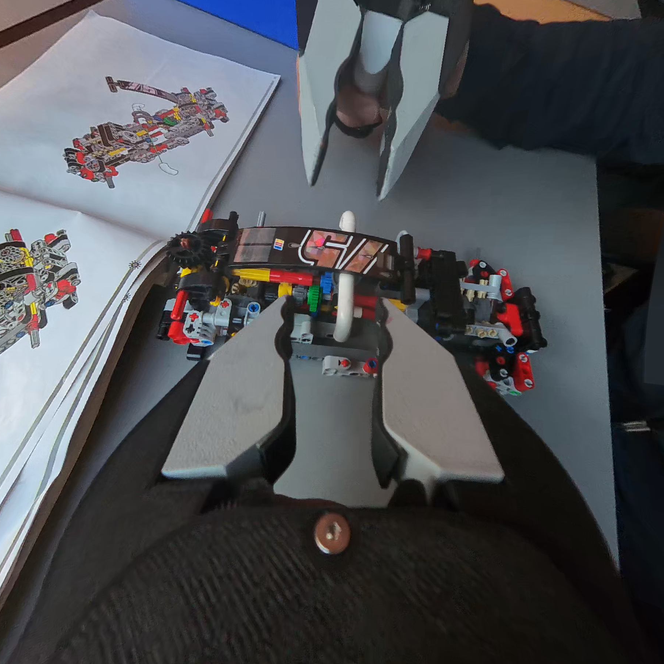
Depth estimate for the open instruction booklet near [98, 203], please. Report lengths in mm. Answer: The depth is 209 millimetres.
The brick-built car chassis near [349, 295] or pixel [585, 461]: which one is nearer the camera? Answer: It's the brick-built car chassis near [349, 295].
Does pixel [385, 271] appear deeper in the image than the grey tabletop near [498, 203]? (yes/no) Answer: no
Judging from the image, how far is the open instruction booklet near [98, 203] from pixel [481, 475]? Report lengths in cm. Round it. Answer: My estimate is 27 centimetres.
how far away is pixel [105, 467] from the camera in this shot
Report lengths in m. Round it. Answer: I'd say 0.06 metres.
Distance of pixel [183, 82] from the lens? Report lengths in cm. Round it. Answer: Roughly 28 centimetres.
